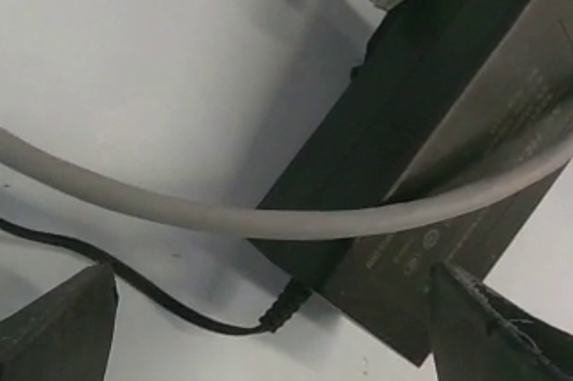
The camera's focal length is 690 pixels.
Question: Along the gripper's forward direction, how far do the fingertips have left to the small black adapter brick seen at (491, 62)?
Answer: 4.9 centimeters

Question: Must the end effector translate rightward to align with the small black adapter brick seen at (491, 62)? Reply YES or NO.
Answer: YES

